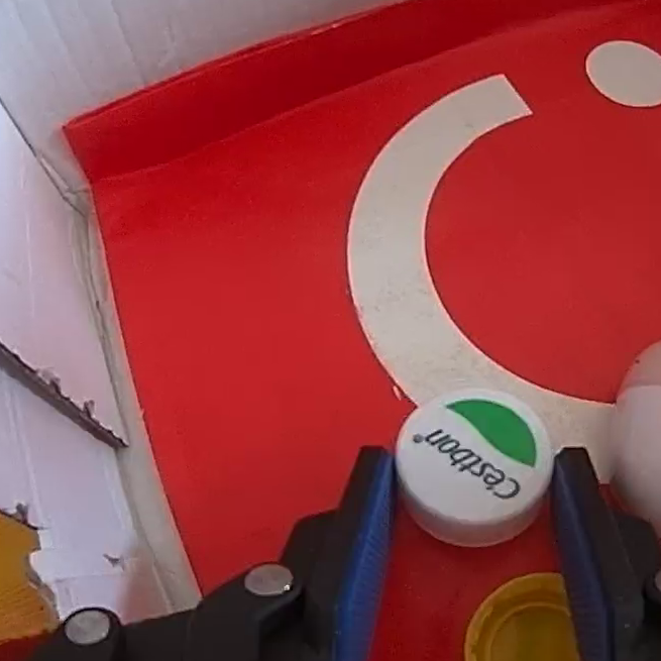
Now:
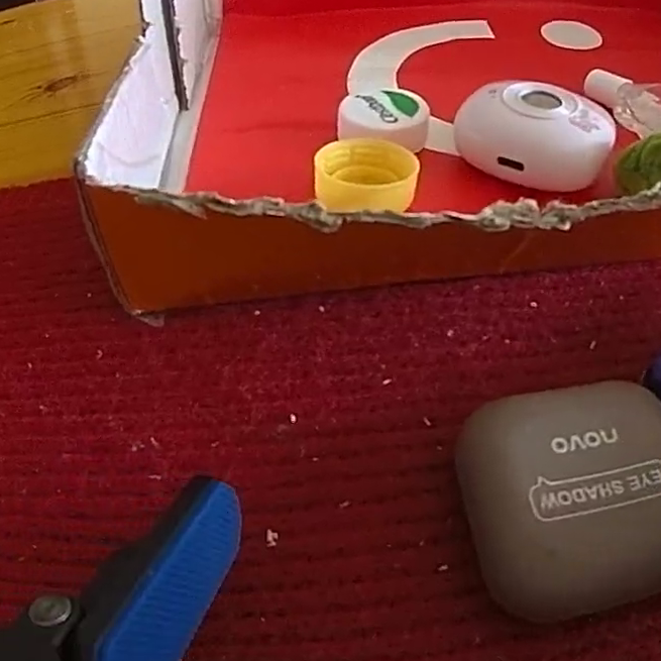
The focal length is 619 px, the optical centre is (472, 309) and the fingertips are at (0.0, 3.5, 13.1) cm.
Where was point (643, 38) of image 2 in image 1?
out of view
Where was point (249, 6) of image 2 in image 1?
[127, 160]
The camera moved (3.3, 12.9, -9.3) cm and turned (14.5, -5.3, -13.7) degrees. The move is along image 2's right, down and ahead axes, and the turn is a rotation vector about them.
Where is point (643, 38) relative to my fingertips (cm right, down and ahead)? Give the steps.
Match in image 1: out of view, so can't triangulate
Depth ≈ 30.5 cm
Right of the camera ≈ 9.3 cm
Down from the camera ≈ -14.7 cm
From the fingertips = (right, down, depth) - fingertips = (9.3, -14.7, 30.5) - (0.0, 3.5, 13.1) = (9.3, -18.2, 17.4) cm
Between the fingers? no
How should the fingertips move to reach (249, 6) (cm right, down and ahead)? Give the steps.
Match in image 1: (127, 160)
Lens distortion: too large to triangulate
Depth ≈ 27.2 cm
Right of the camera ≈ -11.3 cm
Down from the camera ≈ -15.3 cm
From the fingertips = (right, down, depth) - fingertips = (-11.3, -15.3, 27.2) - (0.0, 3.5, 13.1) = (-11.3, -18.8, 14.1) cm
Between the fingers? no
